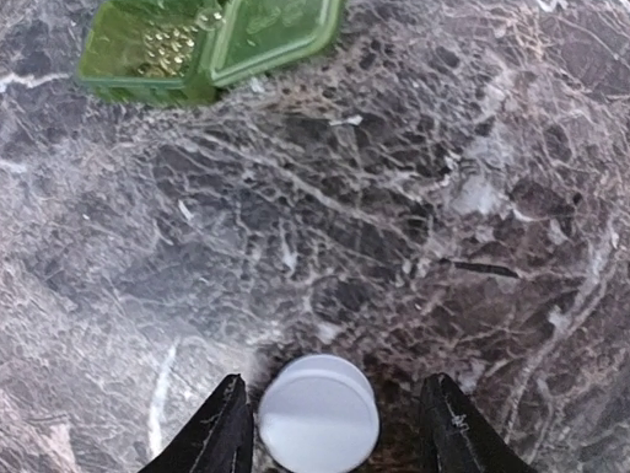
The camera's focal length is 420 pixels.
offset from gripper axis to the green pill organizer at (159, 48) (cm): left by 5.2, up by 7.4
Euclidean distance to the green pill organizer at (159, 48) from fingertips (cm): 10.6
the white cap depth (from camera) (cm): 8.3
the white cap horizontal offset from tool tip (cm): left by 0.4
